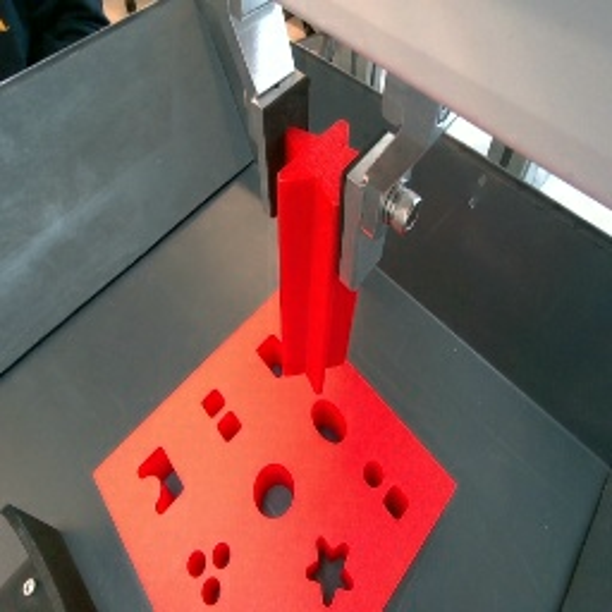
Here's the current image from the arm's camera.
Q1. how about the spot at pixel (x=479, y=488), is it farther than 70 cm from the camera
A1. no

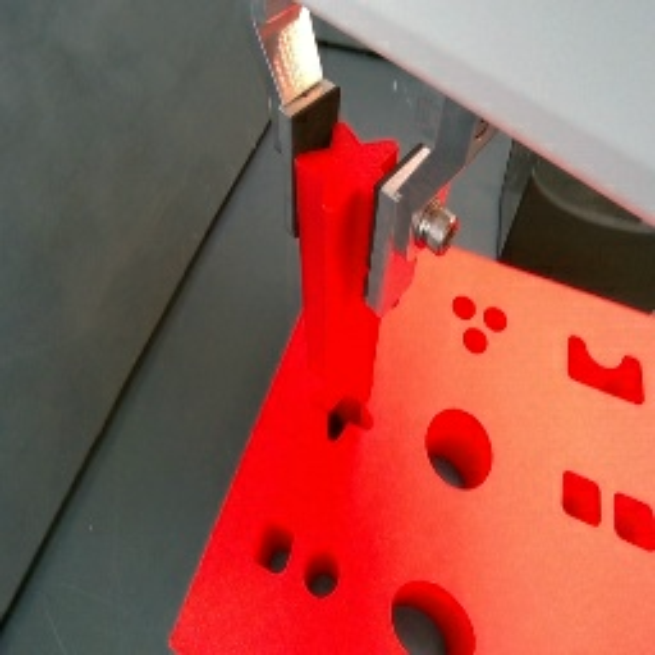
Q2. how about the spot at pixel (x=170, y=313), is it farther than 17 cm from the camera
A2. yes

